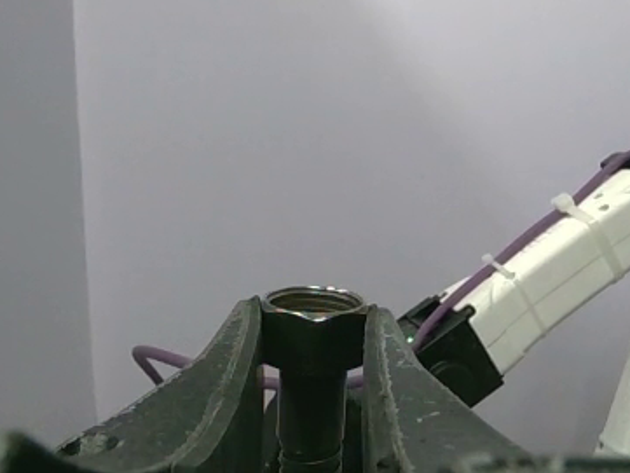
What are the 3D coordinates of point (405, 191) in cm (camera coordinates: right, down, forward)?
(11.7, -5.8, 87.0)

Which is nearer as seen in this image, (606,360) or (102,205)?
(606,360)

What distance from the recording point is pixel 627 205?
47.0 cm

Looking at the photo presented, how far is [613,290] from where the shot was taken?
787 millimetres

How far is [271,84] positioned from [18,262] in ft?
1.380

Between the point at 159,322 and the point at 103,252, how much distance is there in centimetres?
13.8

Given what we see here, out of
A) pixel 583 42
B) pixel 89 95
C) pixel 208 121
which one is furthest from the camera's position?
pixel 89 95

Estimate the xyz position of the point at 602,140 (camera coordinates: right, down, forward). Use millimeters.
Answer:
(340, -113, 787)

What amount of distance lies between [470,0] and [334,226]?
0.329m

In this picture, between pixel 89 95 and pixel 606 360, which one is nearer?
pixel 606 360

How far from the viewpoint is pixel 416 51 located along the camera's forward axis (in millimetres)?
848

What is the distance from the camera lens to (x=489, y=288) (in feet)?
1.544

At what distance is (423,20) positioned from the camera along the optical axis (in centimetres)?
84.1

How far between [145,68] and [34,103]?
0.517ft

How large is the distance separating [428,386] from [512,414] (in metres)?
0.812

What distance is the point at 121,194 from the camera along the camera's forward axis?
3.358 ft

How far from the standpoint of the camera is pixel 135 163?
1008mm

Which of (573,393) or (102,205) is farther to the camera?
(102,205)

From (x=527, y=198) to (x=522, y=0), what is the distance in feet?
0.771

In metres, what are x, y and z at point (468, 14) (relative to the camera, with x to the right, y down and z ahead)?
(0.188, -0.270, 0.823)

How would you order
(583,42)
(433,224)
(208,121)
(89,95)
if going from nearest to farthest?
(583,42), (433,224), (208,121), (89,95)

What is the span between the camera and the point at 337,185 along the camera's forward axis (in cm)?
90.1

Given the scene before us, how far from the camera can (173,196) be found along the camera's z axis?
3.251 ft
